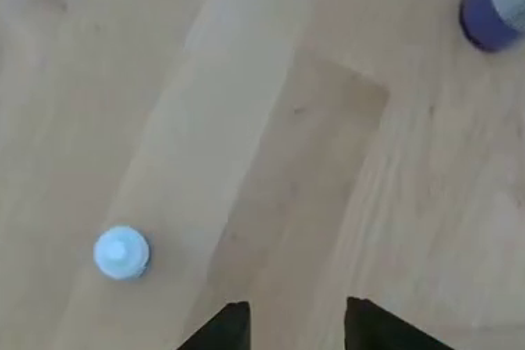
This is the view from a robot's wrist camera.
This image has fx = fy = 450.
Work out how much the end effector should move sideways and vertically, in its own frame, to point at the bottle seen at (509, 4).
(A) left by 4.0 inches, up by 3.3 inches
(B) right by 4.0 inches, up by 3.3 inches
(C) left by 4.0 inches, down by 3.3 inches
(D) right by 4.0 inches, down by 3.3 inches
(B) right by 4.0 inches, up by 3.3 inches
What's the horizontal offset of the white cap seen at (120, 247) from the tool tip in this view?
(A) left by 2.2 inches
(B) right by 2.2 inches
(A) left by 2.2 inches
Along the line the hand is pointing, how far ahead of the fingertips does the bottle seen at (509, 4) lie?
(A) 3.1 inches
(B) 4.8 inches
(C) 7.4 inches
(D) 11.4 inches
(B) 4.8 inches
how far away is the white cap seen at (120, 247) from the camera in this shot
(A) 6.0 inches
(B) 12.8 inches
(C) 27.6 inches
(A) 6.0 inches
